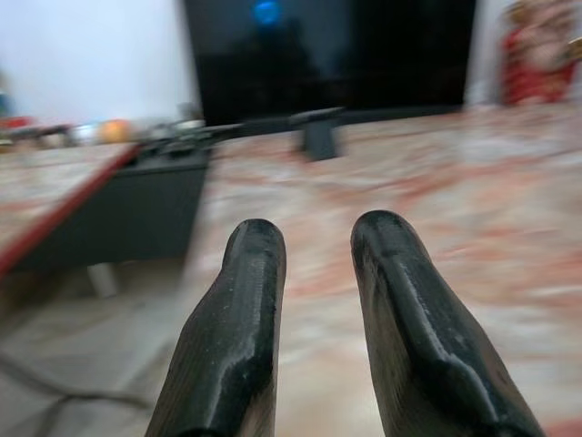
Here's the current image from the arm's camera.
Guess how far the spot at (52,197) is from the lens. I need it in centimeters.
55.9
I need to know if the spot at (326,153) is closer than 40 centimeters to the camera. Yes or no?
no
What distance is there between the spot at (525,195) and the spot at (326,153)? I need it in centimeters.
29.9
